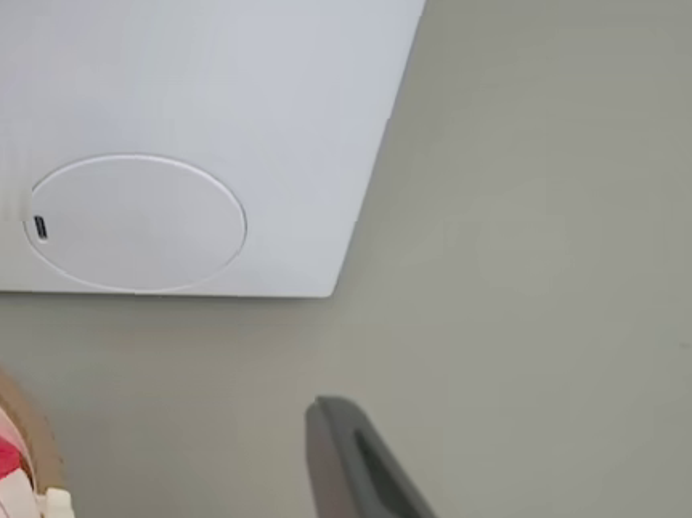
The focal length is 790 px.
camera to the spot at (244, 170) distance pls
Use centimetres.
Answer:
roughly 36.5 cm
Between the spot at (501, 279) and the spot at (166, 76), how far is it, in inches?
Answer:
roughly 10.2 in
